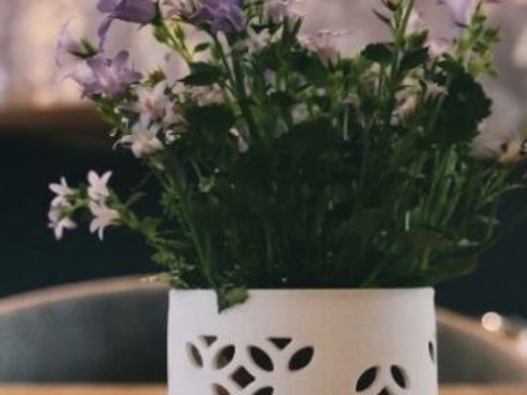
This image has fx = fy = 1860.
Checking: how far is the vase rim from my camera right now?
a) 5.7 inches b) 11.5 inches c) 23.1 inches
c) 23.1 inches
Checking: how far is the gray chair at pixel [111, 341] from my camera right now?
a) 121.3 inches b) 179.6 inches c) 81.9 inches d) 55.3 inches
d) 55.3 inches
Checking: how far is point [57, 328] from my camera right now?
a) 54.7 inches b) 91.9 inches
a) 54.7 inches
